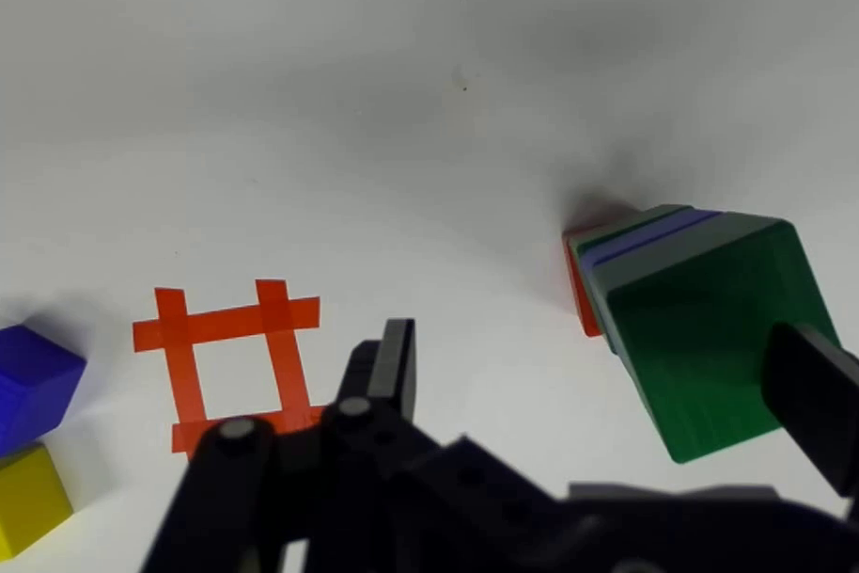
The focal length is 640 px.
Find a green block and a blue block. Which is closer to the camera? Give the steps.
Green block: at (695, 294), depth ≈ 16.0 cm
Blue block: at (9, 374), depth ≈ 35.4 cm
Depths: 16.0 < 35.4
Closer to the camera: green block
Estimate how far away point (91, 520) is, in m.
0.413
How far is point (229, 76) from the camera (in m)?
0.369
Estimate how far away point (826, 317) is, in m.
0.158
